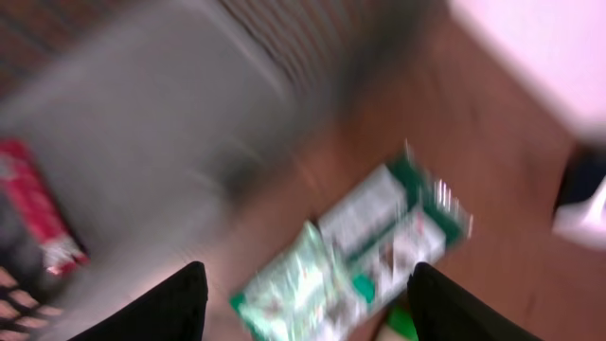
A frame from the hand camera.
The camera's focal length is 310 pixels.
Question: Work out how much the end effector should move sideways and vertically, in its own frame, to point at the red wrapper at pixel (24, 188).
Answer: left: 11.9 in, down: 3.5 in

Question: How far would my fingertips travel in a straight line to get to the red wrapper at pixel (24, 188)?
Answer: 15.0 in

